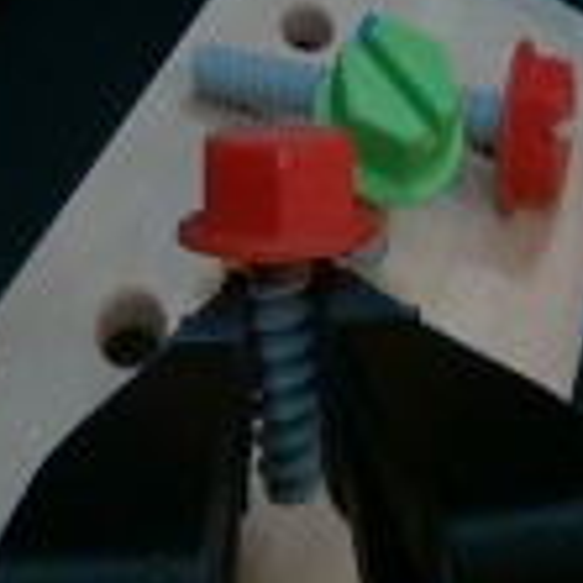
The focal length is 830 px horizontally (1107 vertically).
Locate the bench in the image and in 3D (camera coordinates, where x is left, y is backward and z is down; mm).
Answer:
[154, 223], at (31, -184, -12)

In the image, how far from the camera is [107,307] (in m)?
0.17

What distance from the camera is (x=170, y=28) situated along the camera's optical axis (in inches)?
14.41

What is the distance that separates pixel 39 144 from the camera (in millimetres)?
332

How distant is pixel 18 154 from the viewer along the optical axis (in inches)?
12.94

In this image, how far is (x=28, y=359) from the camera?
166mm

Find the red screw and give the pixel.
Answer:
(280, 275)

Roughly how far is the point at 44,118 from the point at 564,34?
21.4 cm

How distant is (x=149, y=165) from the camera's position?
0.625 ft

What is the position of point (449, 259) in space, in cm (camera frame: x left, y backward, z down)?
(-3.4, -18.0, -0.5)

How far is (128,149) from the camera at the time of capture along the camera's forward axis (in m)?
0.19

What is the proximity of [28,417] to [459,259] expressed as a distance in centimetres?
9.3

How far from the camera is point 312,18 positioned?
0.699ft

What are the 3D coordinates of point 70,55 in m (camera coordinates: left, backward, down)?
(0.097, -0.353, -0.078)
